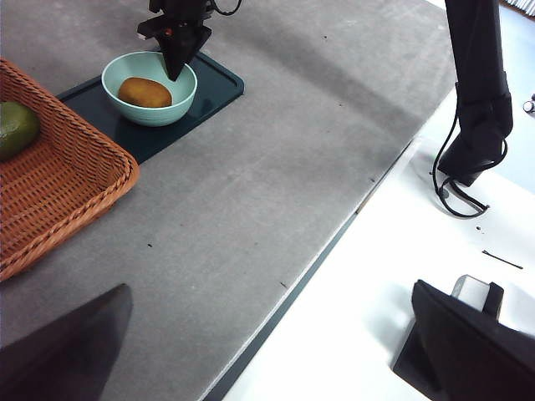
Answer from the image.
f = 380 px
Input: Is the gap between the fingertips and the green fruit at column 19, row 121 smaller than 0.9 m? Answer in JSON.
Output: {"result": true}
